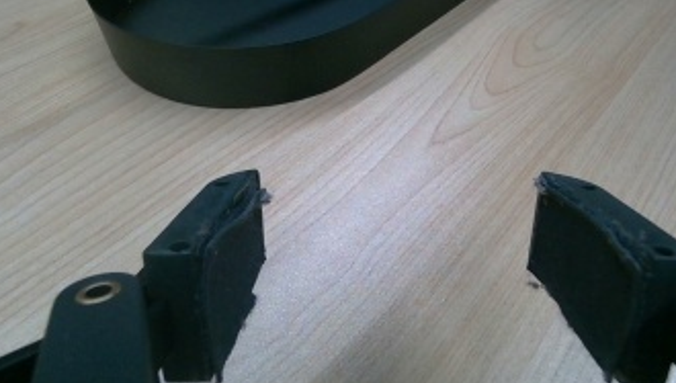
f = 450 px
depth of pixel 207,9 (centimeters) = 25.7
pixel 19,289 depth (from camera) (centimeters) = 14.9
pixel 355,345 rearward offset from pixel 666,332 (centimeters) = 6.9
